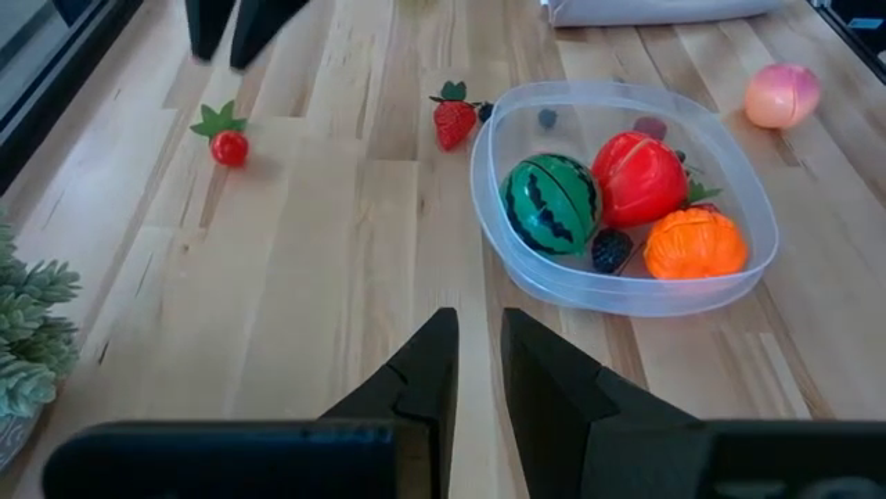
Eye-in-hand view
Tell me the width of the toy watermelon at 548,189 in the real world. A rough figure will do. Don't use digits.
two inches
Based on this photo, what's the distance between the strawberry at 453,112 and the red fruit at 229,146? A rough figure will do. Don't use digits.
six inches
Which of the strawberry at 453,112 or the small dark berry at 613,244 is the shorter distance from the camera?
the small dark berry
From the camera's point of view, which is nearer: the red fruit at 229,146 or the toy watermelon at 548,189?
the toy watermelon
